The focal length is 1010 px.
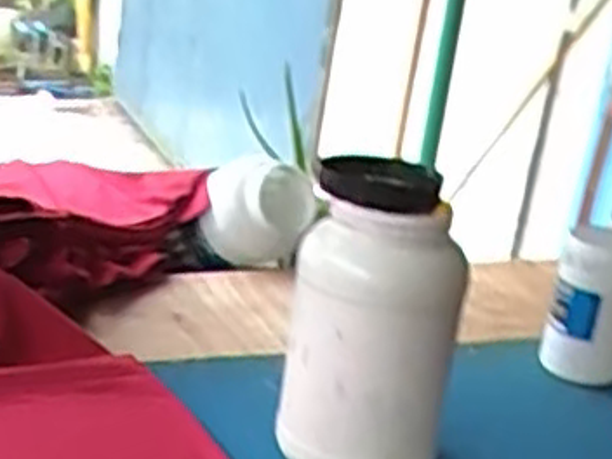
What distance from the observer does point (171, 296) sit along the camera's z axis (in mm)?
1267

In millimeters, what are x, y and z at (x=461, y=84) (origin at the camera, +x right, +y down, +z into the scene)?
(331, -310, 2207)

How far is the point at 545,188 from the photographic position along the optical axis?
2161 millimetres

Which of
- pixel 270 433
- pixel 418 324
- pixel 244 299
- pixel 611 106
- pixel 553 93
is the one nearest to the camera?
pixel 418 324

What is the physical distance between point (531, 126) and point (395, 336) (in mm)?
1493

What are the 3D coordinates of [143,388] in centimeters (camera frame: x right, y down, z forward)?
(-16.9, 16.6, 103.2)

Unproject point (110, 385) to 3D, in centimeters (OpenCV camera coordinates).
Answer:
(-20.3, 16.2, 102.7)

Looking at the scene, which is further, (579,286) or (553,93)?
(553,93)

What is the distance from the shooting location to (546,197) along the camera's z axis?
2.174m

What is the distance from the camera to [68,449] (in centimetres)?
89.1

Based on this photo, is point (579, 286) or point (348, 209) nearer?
point (348, 209)

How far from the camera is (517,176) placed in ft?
7.401

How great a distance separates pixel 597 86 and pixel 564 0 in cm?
23.4

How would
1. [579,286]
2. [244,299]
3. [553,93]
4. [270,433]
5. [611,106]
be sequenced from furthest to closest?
[553,93] > [611,106] > [244,299] > [579,286] > [270,433]

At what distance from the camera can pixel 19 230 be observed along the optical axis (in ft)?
3.832

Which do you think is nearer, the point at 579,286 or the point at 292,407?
the point at 292,407

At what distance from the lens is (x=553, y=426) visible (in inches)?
42.46

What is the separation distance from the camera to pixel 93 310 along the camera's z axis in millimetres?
1224

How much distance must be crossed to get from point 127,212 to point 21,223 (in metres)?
0.292

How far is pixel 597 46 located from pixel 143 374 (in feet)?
4.251

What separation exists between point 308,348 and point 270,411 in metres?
0.132

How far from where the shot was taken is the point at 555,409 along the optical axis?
1.124 metres

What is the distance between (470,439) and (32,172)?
85.3 cm
